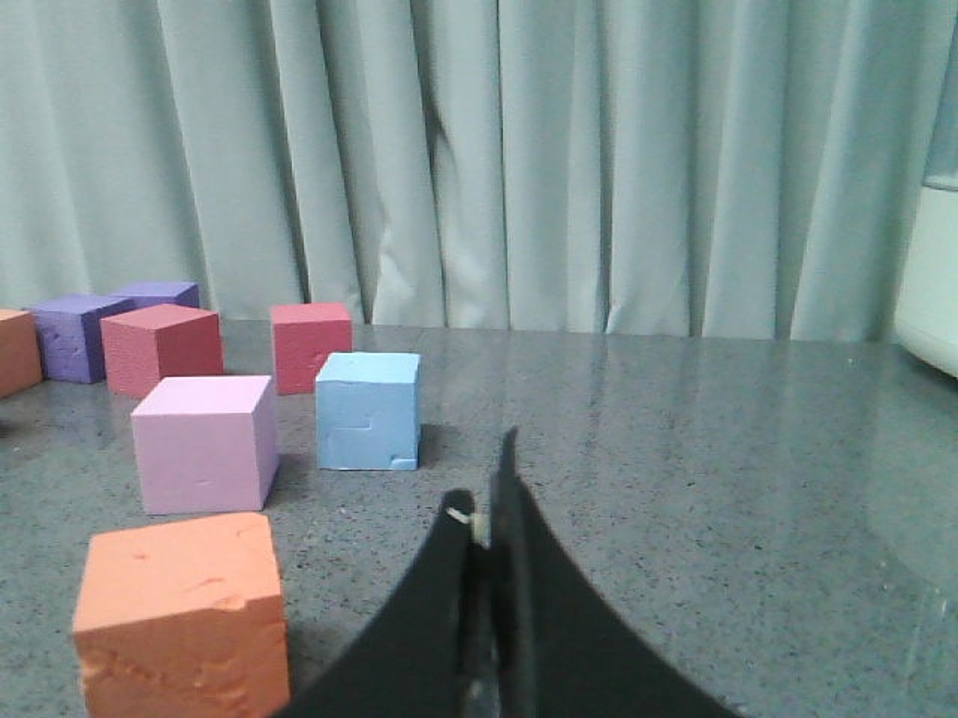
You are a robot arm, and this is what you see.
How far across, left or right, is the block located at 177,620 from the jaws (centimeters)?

9.8 cm left

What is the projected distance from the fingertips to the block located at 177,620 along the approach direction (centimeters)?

about 9.1 cm

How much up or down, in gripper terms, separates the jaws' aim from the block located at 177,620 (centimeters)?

9.5 cm down

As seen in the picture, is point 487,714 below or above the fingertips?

below

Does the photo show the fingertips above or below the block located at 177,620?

above

